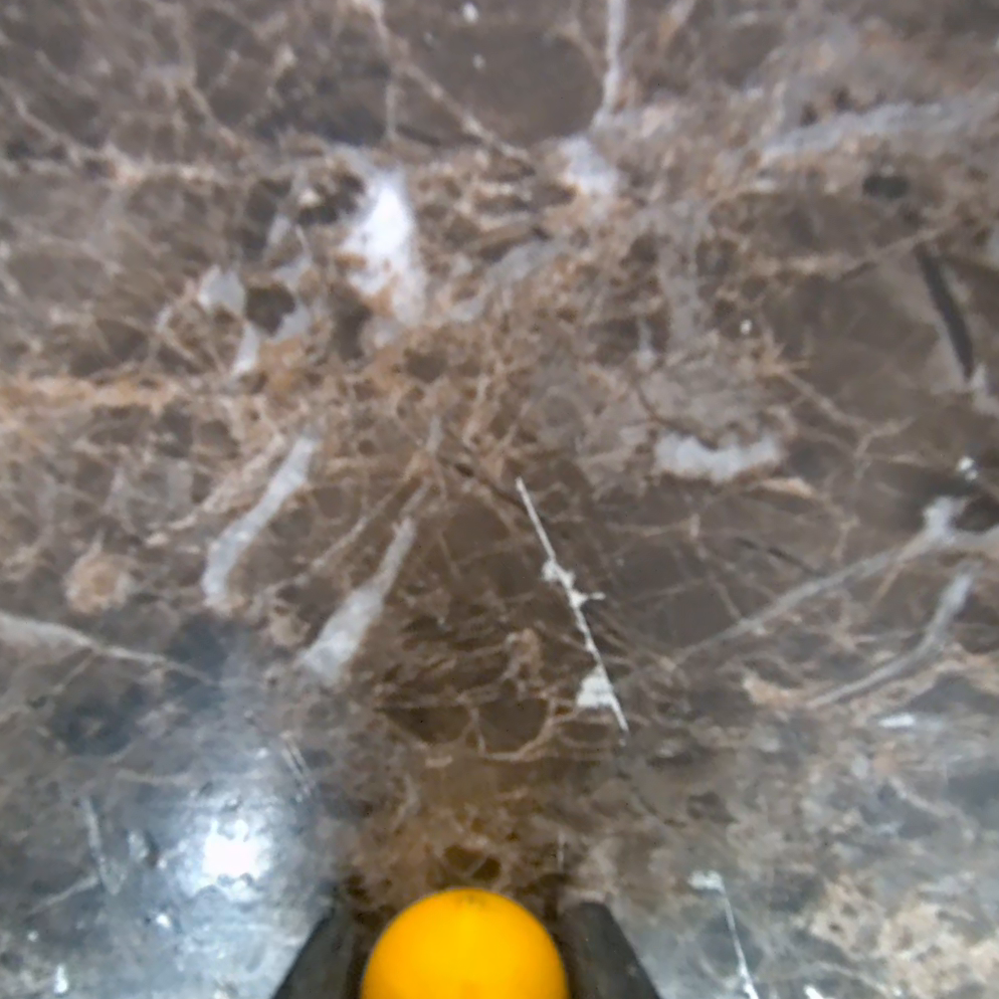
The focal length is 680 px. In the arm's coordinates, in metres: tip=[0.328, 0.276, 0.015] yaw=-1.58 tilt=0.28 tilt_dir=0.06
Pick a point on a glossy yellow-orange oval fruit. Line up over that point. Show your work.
Glossy yellow-orange oval fruit: at (462, 993)
Going straight down, the gripper lands at: (458, 945)
Error right in the picture ≈ 0.001 m
Error up in the picture ≈ 0.007 m, after correcting for the viewing angle (in raw pixels, the point is below the landing spot)
Picture right, in the arm's axes = (cos(yaw), sin(yaw)) = (cos(-1.58), sin(-1.58)) = (-0.009, -1.000)
Picture up, in the arm's axes = (-sin(yaw), cos(yaw)) = (1.000, -0.009)
Move = error right * picture right + error up * picture up = 0.001 * (-0.009, -1.000) + 0.007 * (1.000, -0.009) = (0.007, -0.001) m
Goal = tip + move = (0.328, 0.276) + (0.007, -0.001) = (0.335, 0.275) m
Length of the move = sqrt(0.007^2 + (-0.001)^2) = 0.007 m
Lined up to begin with (within 0.02 m)? 0.007 < 0.02, so yes
